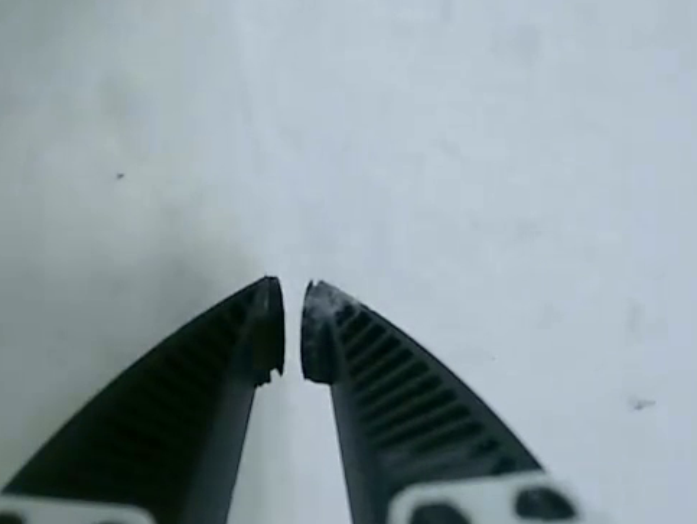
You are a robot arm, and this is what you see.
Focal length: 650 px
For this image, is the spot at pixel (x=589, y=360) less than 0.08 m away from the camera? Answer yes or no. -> no
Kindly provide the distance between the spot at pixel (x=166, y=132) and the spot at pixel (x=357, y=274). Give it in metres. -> 0.060
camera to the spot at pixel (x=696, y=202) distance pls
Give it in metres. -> 0.209
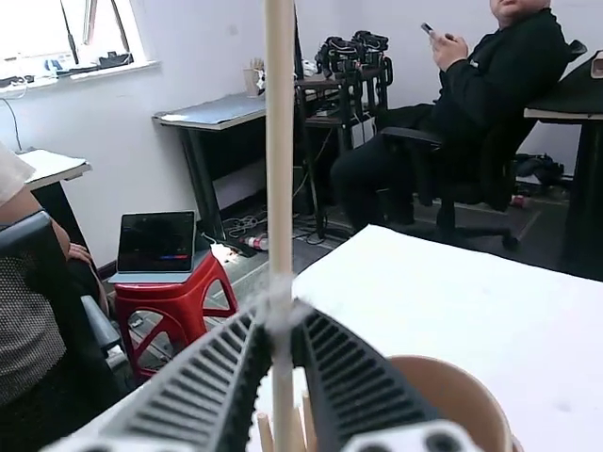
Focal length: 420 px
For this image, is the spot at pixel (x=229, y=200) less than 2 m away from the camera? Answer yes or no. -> no
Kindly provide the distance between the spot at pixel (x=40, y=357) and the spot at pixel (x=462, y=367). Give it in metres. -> 0.552
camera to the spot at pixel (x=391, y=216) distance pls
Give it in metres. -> 2.095
